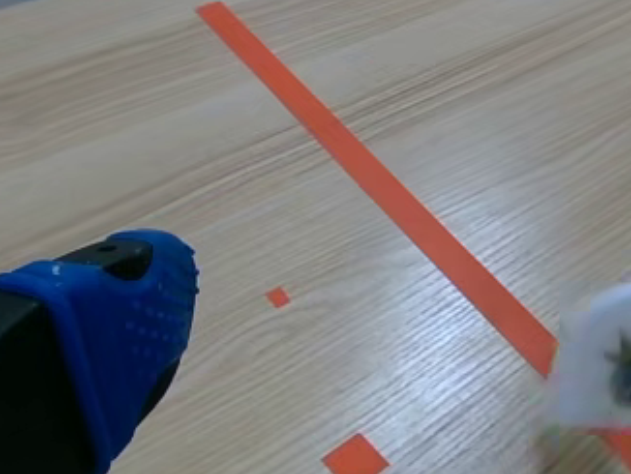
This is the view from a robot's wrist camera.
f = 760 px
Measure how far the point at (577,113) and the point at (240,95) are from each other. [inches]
About 8.1 inches.
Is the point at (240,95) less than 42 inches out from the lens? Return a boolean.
True
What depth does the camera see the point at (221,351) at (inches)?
About 13.9 inches.
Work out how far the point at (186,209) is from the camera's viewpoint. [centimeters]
About 40.7 centimeters.
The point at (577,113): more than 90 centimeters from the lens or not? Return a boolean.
False
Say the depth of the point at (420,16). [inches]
About 20.4 inches.
